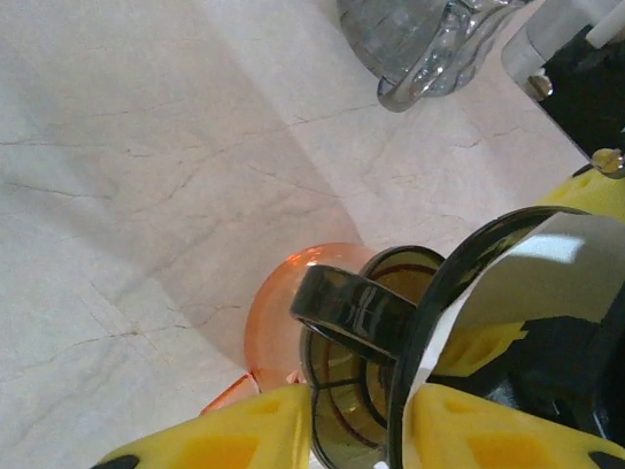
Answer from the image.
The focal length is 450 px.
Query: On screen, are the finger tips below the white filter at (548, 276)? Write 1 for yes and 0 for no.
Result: 1
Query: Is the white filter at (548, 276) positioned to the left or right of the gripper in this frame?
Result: right
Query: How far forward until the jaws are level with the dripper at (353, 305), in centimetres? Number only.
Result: 1.6
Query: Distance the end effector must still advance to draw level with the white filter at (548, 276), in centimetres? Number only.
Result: 3.7
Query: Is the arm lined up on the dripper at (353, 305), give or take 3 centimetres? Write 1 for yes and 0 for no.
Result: 1
